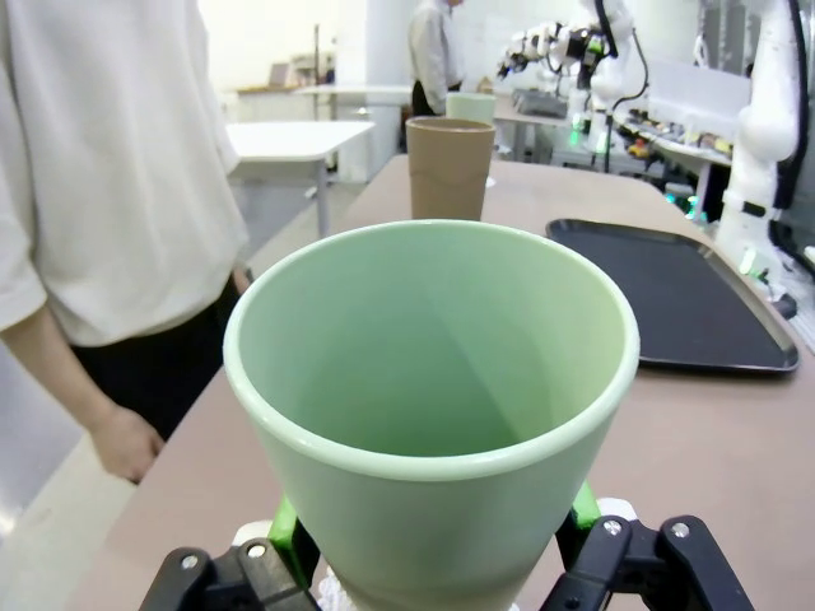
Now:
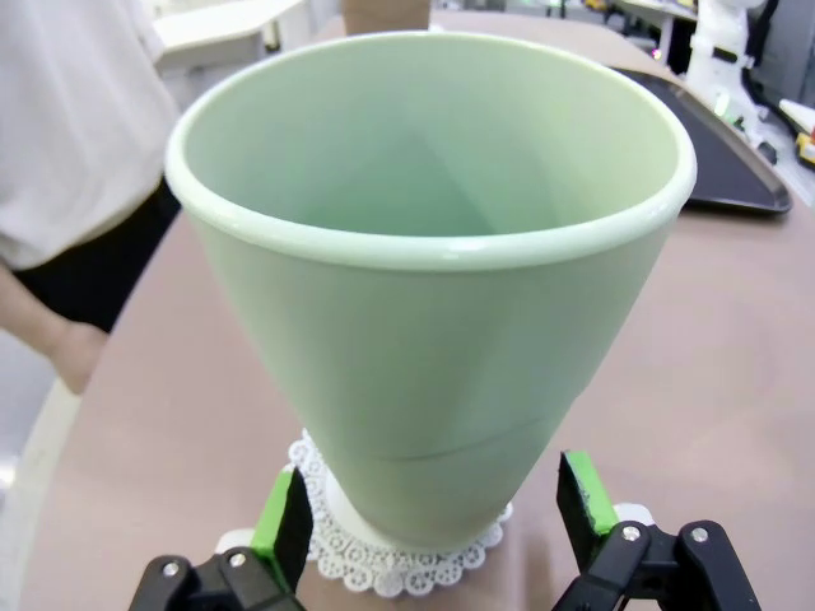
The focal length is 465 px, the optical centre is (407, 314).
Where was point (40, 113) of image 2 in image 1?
[121, 207]
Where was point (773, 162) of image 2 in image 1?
[792, 314]
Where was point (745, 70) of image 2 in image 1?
[772, 222]
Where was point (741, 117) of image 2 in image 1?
[767, 269]
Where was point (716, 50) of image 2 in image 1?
[746, 204]
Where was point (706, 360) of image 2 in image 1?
[699, 512]
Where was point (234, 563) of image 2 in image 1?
on the gripper
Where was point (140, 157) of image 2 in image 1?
[207, 267]
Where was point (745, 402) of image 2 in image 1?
[731, 547]
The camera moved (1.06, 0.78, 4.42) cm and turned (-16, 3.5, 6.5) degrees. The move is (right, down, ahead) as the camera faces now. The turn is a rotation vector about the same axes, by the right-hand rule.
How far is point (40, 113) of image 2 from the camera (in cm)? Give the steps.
In image 1: (121, 207)
Lens distortion: too large to triangulate
Estimated depth ≈ 31.8 cm
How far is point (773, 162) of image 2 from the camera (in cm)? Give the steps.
In image 1: (792, 314)
Lens distortion: too large to triangulate
Estimated depth ≈ 63.4 cm
